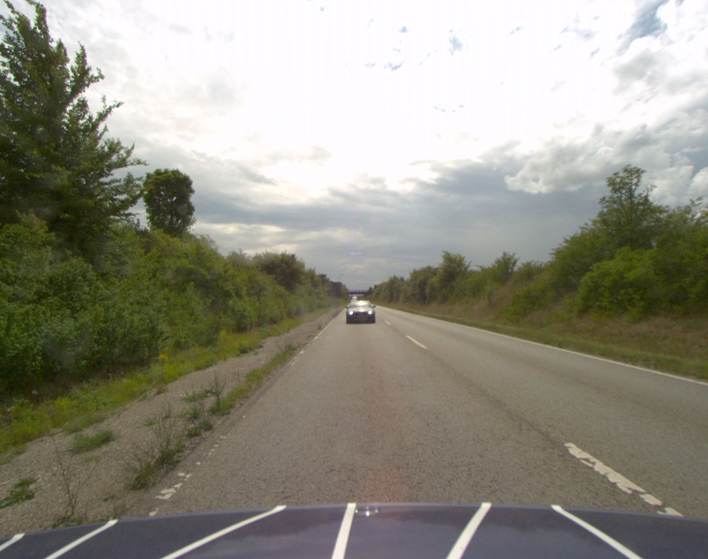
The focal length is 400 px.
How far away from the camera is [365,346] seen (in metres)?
13.3

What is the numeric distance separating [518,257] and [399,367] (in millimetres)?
32082

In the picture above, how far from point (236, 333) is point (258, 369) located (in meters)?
8.44

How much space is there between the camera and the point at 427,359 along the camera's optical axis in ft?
33.9

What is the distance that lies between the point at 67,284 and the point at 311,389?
245 inches

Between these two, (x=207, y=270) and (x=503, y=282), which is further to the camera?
(x=503, y=282)

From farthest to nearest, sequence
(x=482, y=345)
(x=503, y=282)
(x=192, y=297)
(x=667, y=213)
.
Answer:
(x=503, y=282) → (x=667, y=213) → (x=192, y=297) → (x=482, y=345)

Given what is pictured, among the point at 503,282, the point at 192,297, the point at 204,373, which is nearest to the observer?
the point at 204,373

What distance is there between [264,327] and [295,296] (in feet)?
60.1

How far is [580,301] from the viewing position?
18592 mm

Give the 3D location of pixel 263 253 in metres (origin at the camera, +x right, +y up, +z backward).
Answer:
(-10.42, 2.84, -46.25)

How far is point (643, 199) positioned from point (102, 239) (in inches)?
902

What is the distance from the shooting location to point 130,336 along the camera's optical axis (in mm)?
9005

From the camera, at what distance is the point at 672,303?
13621mm

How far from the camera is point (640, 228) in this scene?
19.1 m

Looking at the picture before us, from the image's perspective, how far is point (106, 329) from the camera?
8784mm

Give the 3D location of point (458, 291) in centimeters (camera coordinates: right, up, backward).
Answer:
(1116, -138, -4288)

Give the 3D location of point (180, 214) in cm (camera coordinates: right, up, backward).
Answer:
(-965, 356, -2238)

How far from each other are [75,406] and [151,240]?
1472cm

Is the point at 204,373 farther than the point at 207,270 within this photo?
No

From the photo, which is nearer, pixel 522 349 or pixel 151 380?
pixel 151 380

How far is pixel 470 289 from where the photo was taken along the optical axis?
42.3 metres

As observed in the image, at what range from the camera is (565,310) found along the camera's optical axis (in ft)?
66.2
